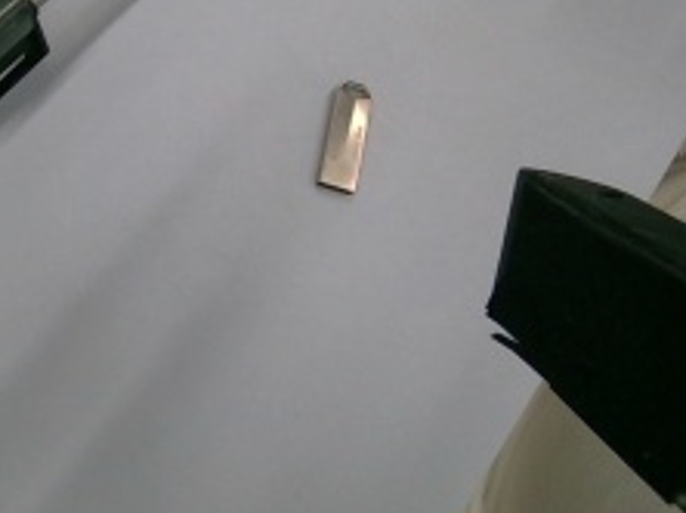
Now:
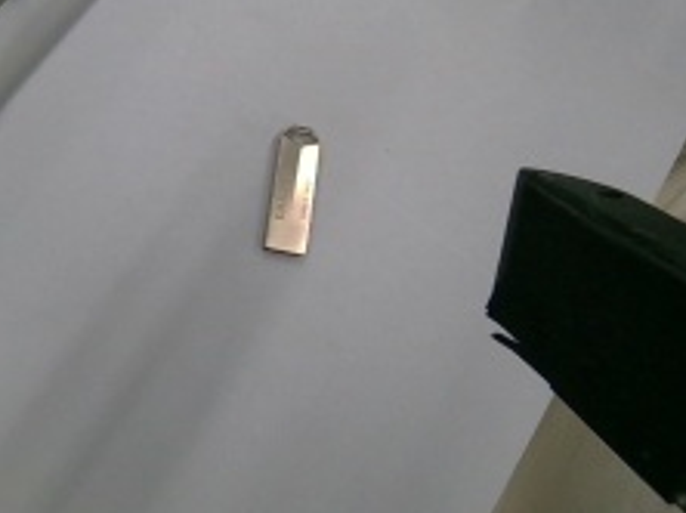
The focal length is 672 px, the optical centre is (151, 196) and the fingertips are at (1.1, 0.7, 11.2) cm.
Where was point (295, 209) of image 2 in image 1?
[347, 152]
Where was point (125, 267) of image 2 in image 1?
[194, 186]
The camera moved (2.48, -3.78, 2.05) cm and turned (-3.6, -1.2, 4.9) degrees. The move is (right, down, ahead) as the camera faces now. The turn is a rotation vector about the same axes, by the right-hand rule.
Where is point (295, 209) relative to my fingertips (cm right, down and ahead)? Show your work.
Match in image 1: (347, 152)
Lens distortion: small
Without the rotation = (347, 152) rotated by (3.6, 1.2, -4.9) degrees = (357, 92)
Disparity in y = 92 - 209 = -117 px
Pixels from centre = 92 - 196 = -104 px
Depth = (focal length * move down - pixels from centre * move ahead) / disparity = (672 * (-3.78) - (-104) * 2.05) / (-117) = (-2540.16 - (-213.2)) / (-117) = -2326.96 / (-117) = 19.9 cm
Right of the camera = (x - centre x) * depth / focal length = (295 - 151) * 19.9 / 672 = 4.3 cm
Down from the camera = (y - centre y) * depth / focal length = (209 - 196) * 19.9 / 672 = 0.4 cm
Offset = (right, down, depth) - fingertips = (4.3, 0.4, 19.9) - (1.1, 0.7, 11.2) = (3.2, -0.3, 8.7) cm
Would closing now pinch that exact spot? no
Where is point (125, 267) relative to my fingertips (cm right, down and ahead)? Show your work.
Match in image 1: (194, 186)
Lens distortion: small
Without the rotation = (194, 186) rotated by (3.6, 1.2, -4.9) degrees = (205, 139)
Disparity in y = 139 - 267 = -128 px
Pixels from centre = 139 - 196 = -57 px
Depth = (focal length * move down - pixels from centre * move ahead) / disparity = (672 * (-3.78) - (-57) * 2.05) / (-128) = (-2540.16 - (-116.85)) / (-128) = -2423.31 / (-128) = 18.9 cm
Right of the camera = (x - centre x) * depth / focal length = (125 - 151) * 18.9 / 672 = -0.7 cm
Down from the camera = (y - centre y) * depth / focal length = (267 - 196) * 18.9 / 672 = 2.0 cm
Offset = (right, down, depth) - fingertips = (-0.7, 2.0, 18.9) - (1.1, 0.7, 11.2) = (-1.8, 1.3, 7.7) cm
Would closing now pinch that exact spot? no
